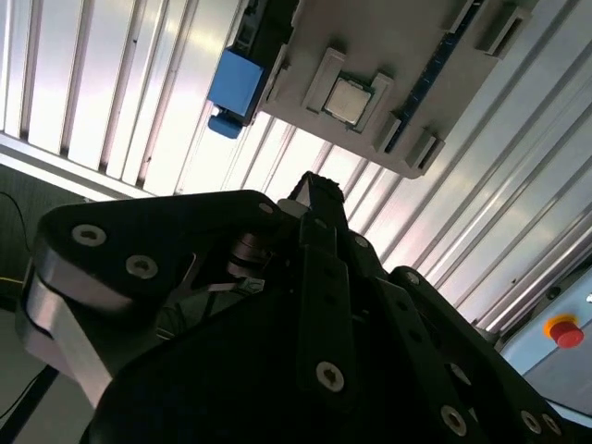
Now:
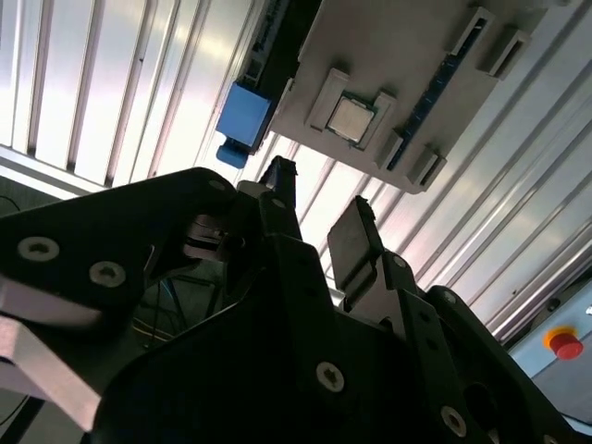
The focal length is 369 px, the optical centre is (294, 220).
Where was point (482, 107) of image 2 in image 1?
[481, 89]
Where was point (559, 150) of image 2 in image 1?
[558, 133]
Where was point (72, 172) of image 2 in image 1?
[66, 157]
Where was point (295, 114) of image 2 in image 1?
[291, 95]
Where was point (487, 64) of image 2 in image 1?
[486, 43]
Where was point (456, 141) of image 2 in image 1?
[454, 124]
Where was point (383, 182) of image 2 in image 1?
[380, 167]
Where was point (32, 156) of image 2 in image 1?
[25, 141]
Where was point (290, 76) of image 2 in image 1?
[284, 42]
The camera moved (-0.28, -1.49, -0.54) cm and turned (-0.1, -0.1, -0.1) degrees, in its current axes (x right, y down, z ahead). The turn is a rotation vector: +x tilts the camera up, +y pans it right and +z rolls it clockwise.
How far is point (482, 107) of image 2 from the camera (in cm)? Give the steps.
Same point in image 1: (481, 89)
Lens distortion: small
Corrected for the turn = (481, 89) rotated by (0.1, 0.1, 0.1) degrees = (482, 88)
Parallax in y = 88 - 107 = -19 px
Pixels from centre = 88 - 220 = -132 px
Depth = (focal length · move down - pixels from centre · move ahead) / parallax = (369 · (-1.49) - (-132) · (-0.54)) / (-19) = (-549.81 - 71.28) / (-19) = -621.09 / (-19) = 32.7 cm
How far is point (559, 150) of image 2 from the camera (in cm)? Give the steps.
Same point in image 1: (558, 133)
Lens distortion: small
Corrected for the turn = (558, 133) rotated by (0.1, 0.1, 0.1) degrees = (559, 133)
Parallax in y = 133 - 150 = -17 px
Pixels from centre = 133 - 220 = -87 px
Depth = (focal length · move down - pixels from centre · move ahead) / parallax = (369 · (-1.49) - (-87) · (-0.54)) / (-17) = (-549.81 - 46.98) / (-17) = -596.79 / (-17) = 35.1 cm
